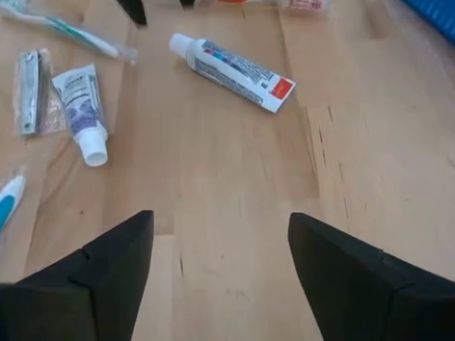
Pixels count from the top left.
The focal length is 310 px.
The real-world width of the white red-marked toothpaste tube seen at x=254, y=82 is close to 25 millimetres.
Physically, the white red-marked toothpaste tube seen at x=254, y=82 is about 104 millimetres in length.
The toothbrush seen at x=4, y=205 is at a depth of 203 millimetres.
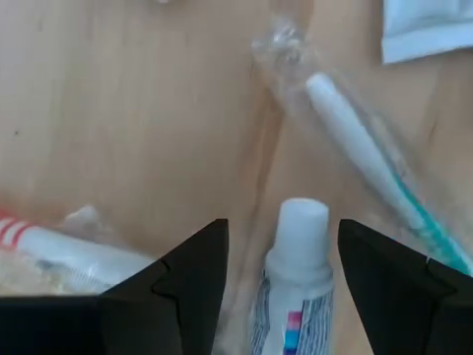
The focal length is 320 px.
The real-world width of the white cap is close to 17 millimetres.
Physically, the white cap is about 24 millimetres in length.
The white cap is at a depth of 103 millimetres.
